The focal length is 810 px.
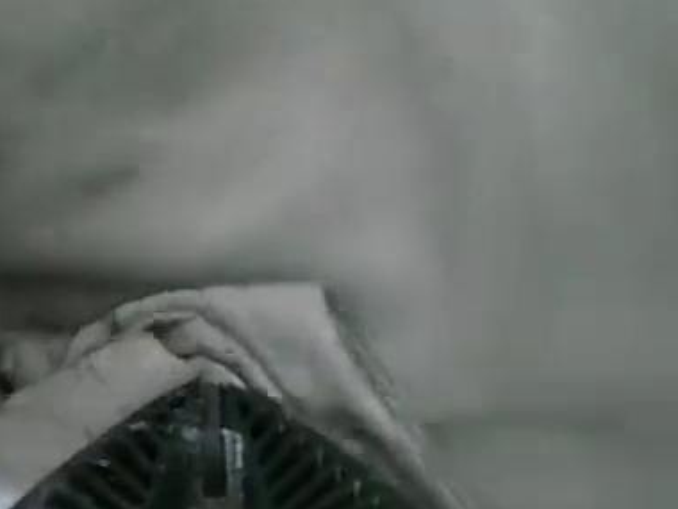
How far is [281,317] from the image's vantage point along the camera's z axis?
0.13m

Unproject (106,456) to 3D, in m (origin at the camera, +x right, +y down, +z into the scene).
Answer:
(-0.031, 0.027, 0.106)

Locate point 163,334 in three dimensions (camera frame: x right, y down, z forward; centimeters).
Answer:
(-2.8, 1.3, 12.8)

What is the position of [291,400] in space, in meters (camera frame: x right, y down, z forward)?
(-0.008, 0.023, 0.129)

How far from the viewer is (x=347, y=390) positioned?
5.00 inches

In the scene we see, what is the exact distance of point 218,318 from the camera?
12.7cm

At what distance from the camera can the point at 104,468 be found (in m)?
0.10

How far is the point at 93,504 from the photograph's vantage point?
97 mm

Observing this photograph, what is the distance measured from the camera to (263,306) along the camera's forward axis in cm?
12.6

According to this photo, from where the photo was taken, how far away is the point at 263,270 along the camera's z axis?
127 mm

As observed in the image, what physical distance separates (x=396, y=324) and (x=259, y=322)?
0.02m

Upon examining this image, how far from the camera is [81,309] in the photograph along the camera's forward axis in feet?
0.43

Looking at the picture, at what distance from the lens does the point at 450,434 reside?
0.14 meters

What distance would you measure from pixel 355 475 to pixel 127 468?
0.100ft
